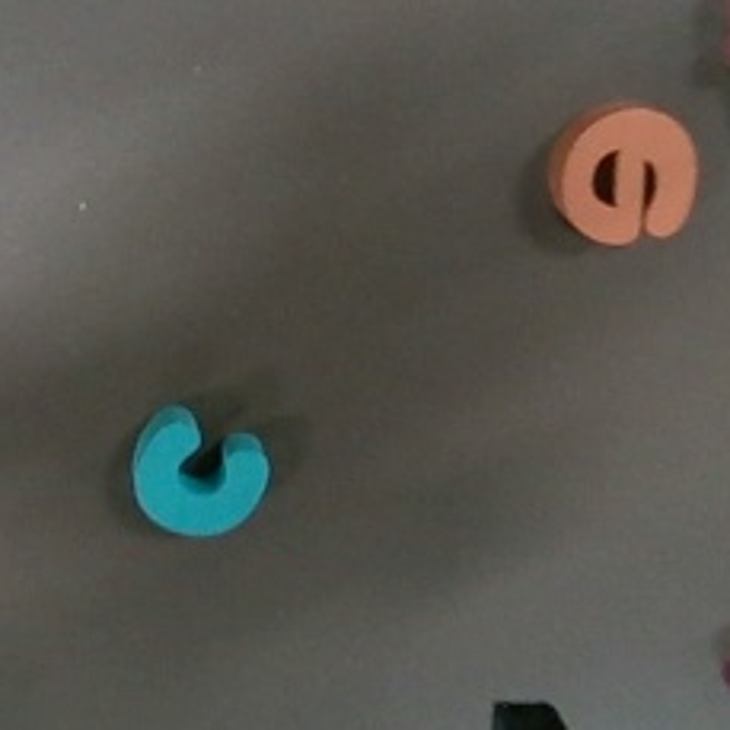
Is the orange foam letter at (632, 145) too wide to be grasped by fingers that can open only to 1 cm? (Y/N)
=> Y
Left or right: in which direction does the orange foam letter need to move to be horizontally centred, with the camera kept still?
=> left
